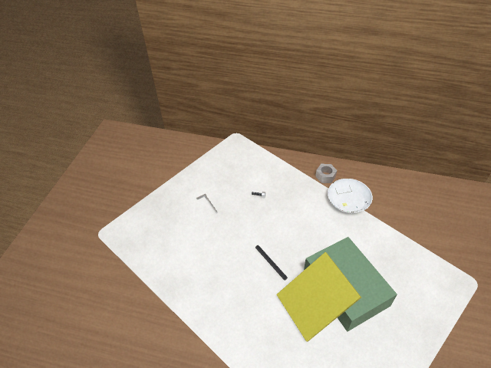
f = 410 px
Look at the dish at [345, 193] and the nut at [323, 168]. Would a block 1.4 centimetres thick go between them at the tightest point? no
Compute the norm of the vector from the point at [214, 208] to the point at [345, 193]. 23.2 centimetres
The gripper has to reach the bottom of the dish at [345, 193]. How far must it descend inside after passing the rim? 1.3 centimetres
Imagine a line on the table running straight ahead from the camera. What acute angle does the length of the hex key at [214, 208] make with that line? 29°
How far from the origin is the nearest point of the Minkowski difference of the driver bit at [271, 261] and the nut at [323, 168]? 17.6 centimetres
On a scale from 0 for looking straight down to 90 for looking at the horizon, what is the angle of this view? 41°
